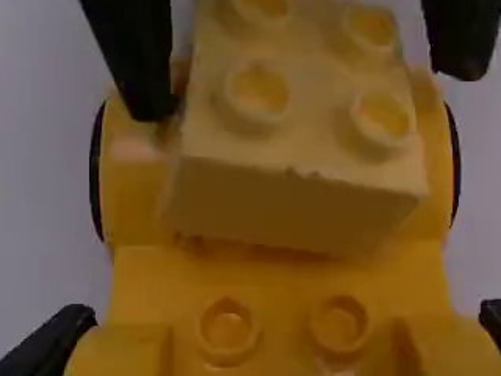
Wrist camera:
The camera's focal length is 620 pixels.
So how far away from us is the yellow block at (x=301, y=154) in this picture? Measure in meters.

0.078

vertical distance from gripper axis to the yellow block at (x=301, y=154) (end-effector frame)? Measure in meters. Positive means up.

0.034

